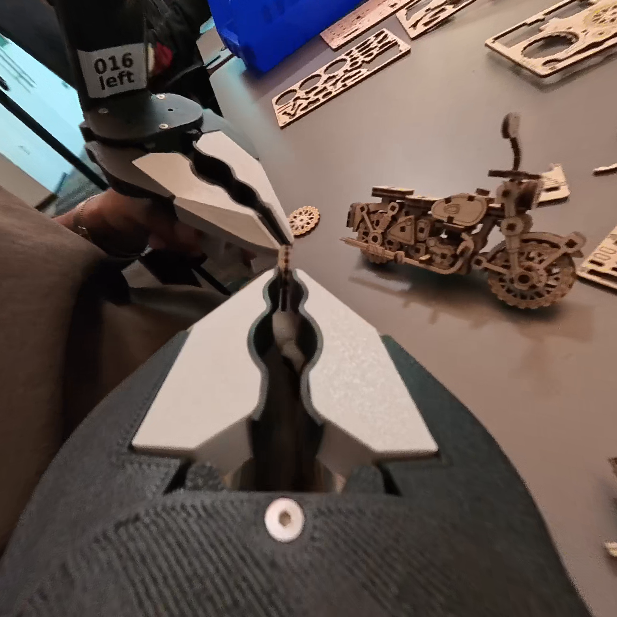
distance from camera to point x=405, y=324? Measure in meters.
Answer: Close to 0.198 m.
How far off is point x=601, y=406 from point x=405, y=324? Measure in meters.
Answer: Estimated: 0.090 m.
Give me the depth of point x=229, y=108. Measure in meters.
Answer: 0.501 m or so.
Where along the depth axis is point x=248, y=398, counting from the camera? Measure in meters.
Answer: Around 0.074 m.
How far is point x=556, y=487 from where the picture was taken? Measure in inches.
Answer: Close to 5.4 in.
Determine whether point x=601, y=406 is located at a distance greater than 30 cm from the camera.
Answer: No
